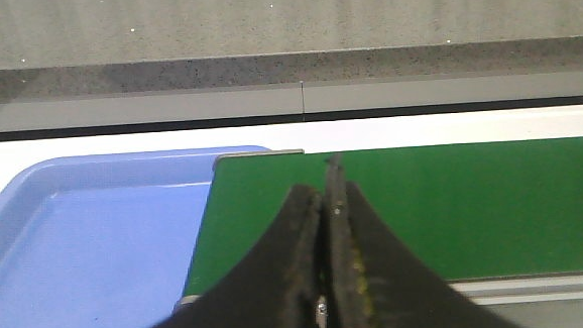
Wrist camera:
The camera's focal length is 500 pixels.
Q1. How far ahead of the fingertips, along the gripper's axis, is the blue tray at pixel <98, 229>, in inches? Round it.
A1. About 11 inches.

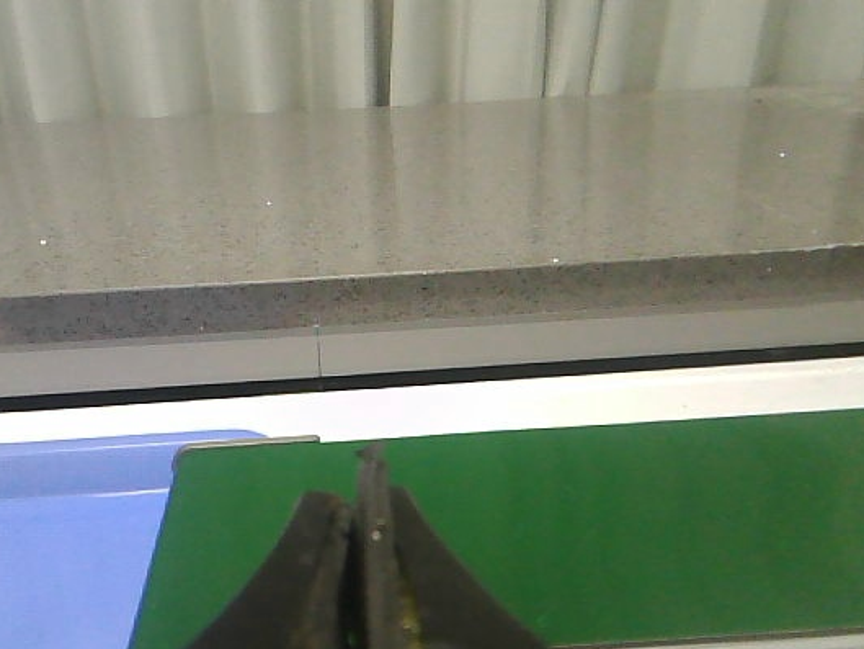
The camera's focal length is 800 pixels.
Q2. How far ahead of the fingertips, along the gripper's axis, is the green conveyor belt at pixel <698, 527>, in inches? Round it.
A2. About 8 inches.

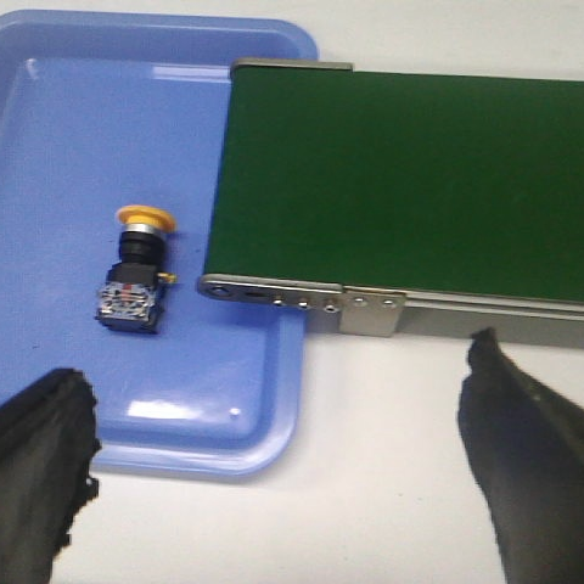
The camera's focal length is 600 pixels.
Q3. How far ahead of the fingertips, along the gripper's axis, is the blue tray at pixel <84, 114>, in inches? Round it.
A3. About 14 inches.

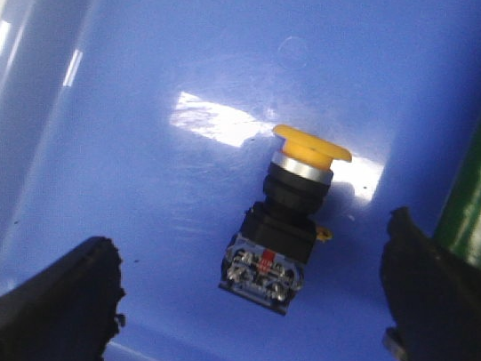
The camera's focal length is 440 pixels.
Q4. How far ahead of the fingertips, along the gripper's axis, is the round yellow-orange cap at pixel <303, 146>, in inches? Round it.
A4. About 3 inches.

